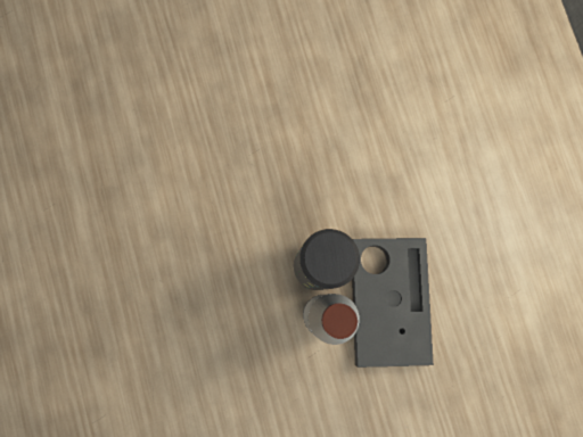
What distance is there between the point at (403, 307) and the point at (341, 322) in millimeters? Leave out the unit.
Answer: 148
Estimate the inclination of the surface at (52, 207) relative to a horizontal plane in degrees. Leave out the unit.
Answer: 0
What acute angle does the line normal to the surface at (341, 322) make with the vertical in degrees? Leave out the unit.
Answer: 0
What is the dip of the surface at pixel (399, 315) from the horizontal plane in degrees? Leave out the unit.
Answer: 0
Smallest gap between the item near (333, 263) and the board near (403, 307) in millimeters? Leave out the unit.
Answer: 12
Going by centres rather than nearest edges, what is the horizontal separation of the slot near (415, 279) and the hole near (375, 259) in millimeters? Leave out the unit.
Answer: 48
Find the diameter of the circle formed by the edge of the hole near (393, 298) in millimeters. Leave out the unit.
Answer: 18
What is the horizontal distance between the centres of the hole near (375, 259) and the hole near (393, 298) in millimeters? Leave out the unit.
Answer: 46
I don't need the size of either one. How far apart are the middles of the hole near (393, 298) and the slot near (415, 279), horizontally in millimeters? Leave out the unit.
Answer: 32
